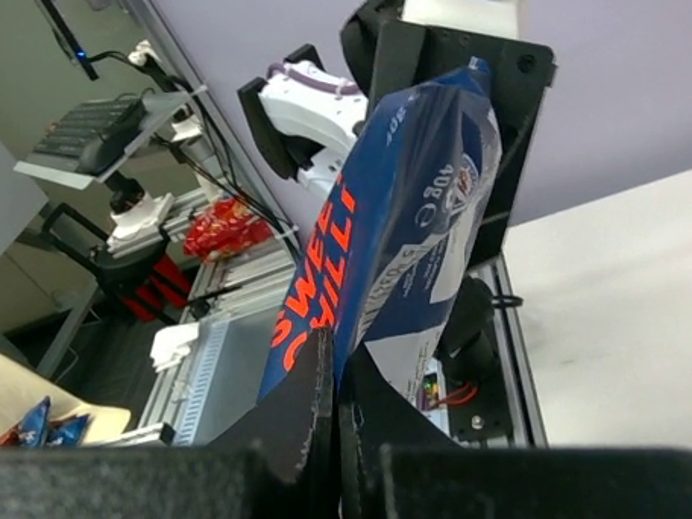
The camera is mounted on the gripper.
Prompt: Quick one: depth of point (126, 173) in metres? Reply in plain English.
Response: Approximately 1.597 m.

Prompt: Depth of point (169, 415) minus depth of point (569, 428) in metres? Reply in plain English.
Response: 0.316 m more distance.

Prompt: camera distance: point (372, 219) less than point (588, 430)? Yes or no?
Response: Yes

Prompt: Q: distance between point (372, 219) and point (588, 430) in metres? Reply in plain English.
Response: That's roughly 0.566 m.

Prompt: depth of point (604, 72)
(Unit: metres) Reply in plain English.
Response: 0.793 m from the camera.

